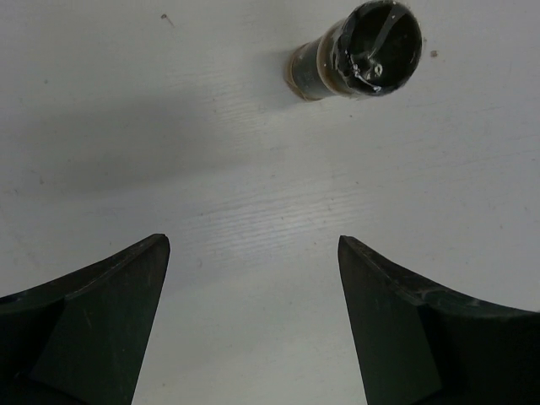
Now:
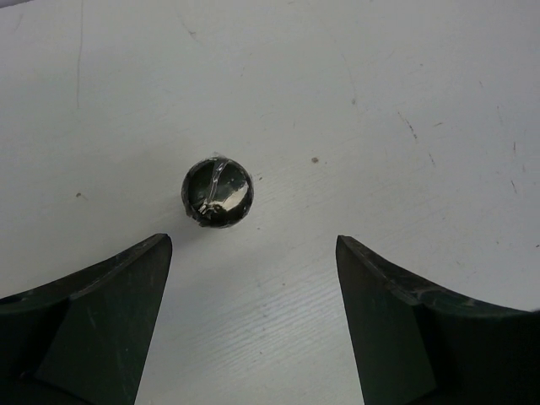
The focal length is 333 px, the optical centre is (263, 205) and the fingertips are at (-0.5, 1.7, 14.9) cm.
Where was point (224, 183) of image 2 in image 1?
[394, 38]
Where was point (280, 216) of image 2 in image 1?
[377, 109]
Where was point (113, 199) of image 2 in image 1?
[203, 35]
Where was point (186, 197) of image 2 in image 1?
[347, 43]
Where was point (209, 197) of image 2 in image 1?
[373, 51]
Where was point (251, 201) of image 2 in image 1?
[405, 74]
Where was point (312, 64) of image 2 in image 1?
out of view
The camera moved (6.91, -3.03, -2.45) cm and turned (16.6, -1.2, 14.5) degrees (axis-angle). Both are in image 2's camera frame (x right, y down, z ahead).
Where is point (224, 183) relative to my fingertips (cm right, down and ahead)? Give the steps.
Match in image 1: (394, 38)
Lens distortion: small
Without the rotation = (394, 38) rotated by (-16.6, 1.2, -14.5) degrees = (358, 120)
Shift in x = 358 − 224 = 134 px
Pixels from centre = 358 − 263 = 95 px
Depth = (focal length × move right − pixels from centre × move ahead) / shift = (333 × 6.91 − 95 × (-2.45)) / 134 = (2301.03 − (-232.75)) / 134 = 2533.78 / 134 = 18.9 cm
Right of the camera = (x − centre x) × depth / focal length = (224 − 263) × 18.9 / 333 = -2.2 cm
Down from the camera = (y − centre y) × depth / focal length = (183 − 205) × 18.9 / 333 = -1.2 cm
Offset = (right, down, depth) − fingertips = (-2.2, -1.2, 18.9) − (-0.5, 1.7, 14.9) = (-1.7, -2.9, 4.0) cm
Is that point where the fingertips would close? no
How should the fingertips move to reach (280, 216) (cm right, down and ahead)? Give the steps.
Match in image 1: (377, 109)
Lens distortion: small
Without the rotation = (377, 109) rotated by (-16.6, 1.2, -14.5) degrees = (364, 182)
Shift in x = 364 − 280 = 84 px
Pixels from centre = 364 − 263 = 101 px
Depth = (focal length × move right − pixels from centre × move ahead) / shift = (333 × 6.91 − 101 × (-2.45)) / 84 = (2301.03 − (-247.45)) / 84 = 2548.48 / 84 = 30.3 cm
Right of the camera = (x − centre x) × depth / focal length = (280 − 263) × 30.3 / 333 = 1.5 cm
Down from the camera = (y − centre y) × depth / focal length = (216 − 205) × 30.3 / 333 = 1.0 cm
Offset = (right, down, depth) − fingertips = (1.5, 1.0, 30.3) − (-0.5, 1.7, 14.9) = (2.0, -0.7, 15.4) cm
Is that point where the fingertips would close? no
